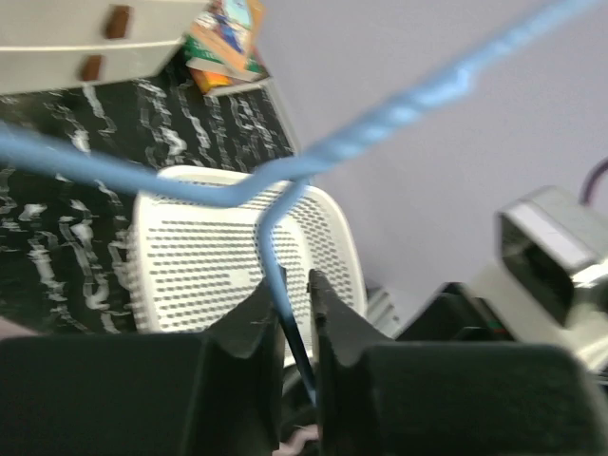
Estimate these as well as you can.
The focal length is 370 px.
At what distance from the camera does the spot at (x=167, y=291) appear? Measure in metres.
0.442 m
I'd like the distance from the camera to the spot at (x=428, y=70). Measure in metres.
0.642 m
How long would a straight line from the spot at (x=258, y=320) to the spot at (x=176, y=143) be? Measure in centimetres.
49.0 cm
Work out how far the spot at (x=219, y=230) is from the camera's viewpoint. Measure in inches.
20.8 in
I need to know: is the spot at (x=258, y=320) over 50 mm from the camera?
yes
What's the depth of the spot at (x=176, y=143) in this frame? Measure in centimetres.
52.7 cm
